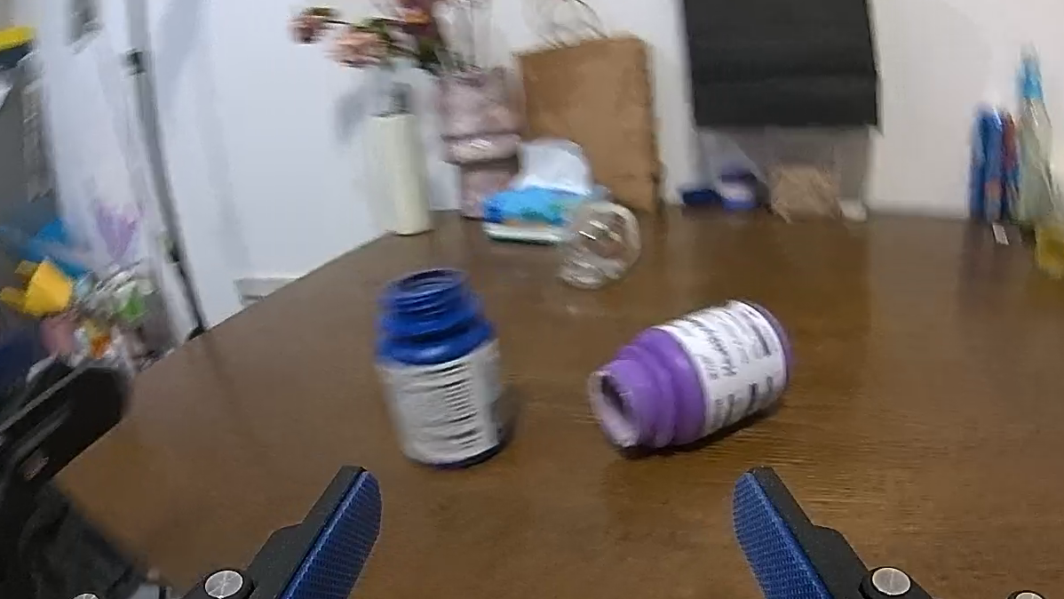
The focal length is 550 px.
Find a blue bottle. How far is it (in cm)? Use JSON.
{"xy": [440, 371], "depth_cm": 26.2}
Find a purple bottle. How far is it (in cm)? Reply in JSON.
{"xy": [716, 366], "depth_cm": 25.2}
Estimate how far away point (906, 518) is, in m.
0.204
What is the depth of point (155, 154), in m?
0.787
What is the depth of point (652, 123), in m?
0.760
